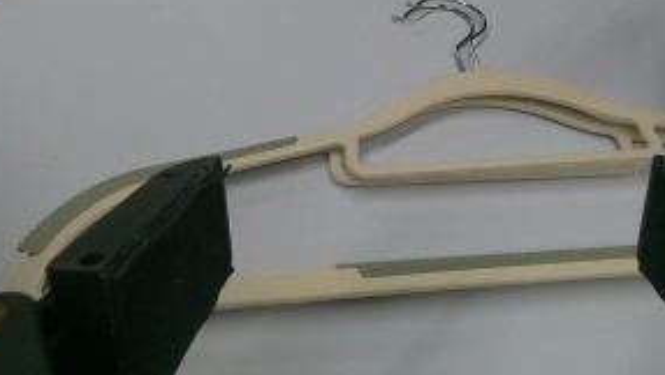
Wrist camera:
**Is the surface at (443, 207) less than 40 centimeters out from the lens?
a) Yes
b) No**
a

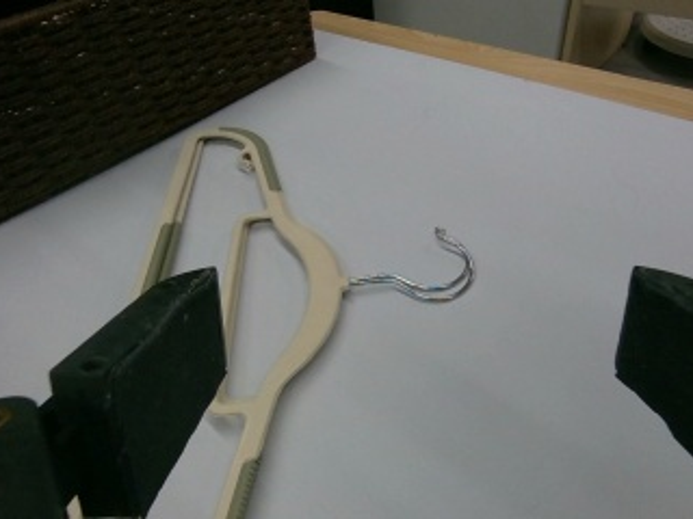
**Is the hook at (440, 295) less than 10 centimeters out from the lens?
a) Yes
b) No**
b

